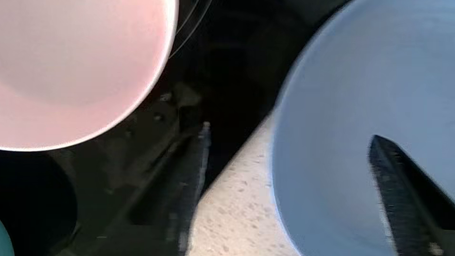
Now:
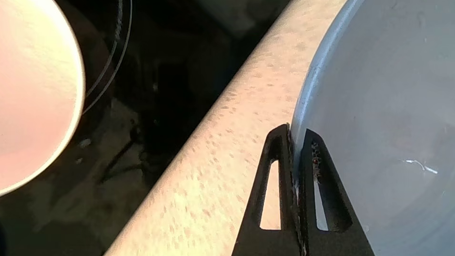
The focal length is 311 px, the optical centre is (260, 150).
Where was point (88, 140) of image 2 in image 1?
[167, 96]
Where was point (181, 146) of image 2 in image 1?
[268, 109]
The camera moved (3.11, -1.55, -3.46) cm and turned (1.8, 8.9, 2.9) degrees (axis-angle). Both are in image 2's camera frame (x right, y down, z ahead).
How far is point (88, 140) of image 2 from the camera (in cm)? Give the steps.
Same point in image 1: (167, 96)
Lens distortion: small
With the camera's turn undone = (167, 96) rotated by (-1.8, -8.9, -2.9) degrees = (109, 109)
Disparity in y = 109 − 140 = -31 px
Pixels from centre = 109 − 150 = -41 px
Depth = (focal length × move down − pixels from centre × move ahead) / disparity = (311 × (-1.55) − (-41) × (-3.46)) / (-31) = (-482.05 − 141.86) / (-31) = -623.91 / (-31) = 20.1 cm
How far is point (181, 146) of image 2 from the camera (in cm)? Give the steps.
Same point in image 1: (268, 109)
Lens distortion: small
With the camera's turn undone = (268, 109) rotated by (-1.8, -8.9, -2.9) degrees = (218, 119)
Disparity in x = 218 − 181 = 37 px
Pixels from centre = 218 − 260 = -42 px
Depth = (focal length × move right − pixels from centre × move ahead) / disparity = (311 × 3.11 − (-42) × (-3.46)) / 37 = (967.21 − 145.32) / 37 = 821.89 / 37 = 22.2 cm
